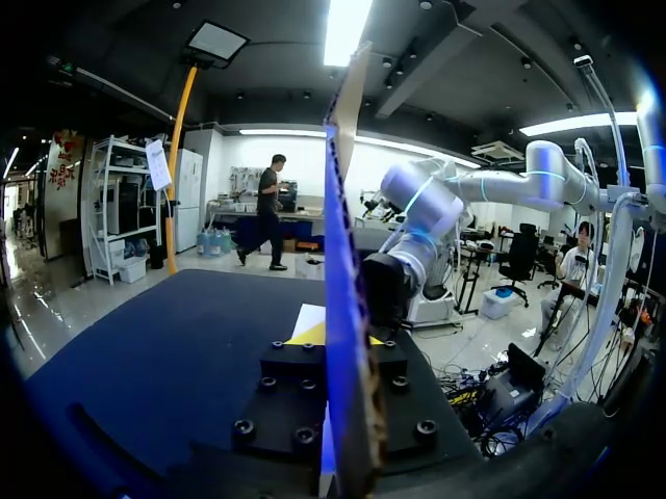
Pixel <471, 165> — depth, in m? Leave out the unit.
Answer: 4.95
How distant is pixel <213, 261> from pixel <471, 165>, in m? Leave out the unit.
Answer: 6.49
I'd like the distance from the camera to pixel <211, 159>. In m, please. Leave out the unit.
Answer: 4.00
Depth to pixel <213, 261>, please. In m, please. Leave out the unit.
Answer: 3.13
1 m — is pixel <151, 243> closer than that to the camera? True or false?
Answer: false
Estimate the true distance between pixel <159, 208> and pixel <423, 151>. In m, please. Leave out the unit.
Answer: 5.63
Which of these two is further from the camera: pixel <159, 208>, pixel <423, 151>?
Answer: pixel <423, 151>
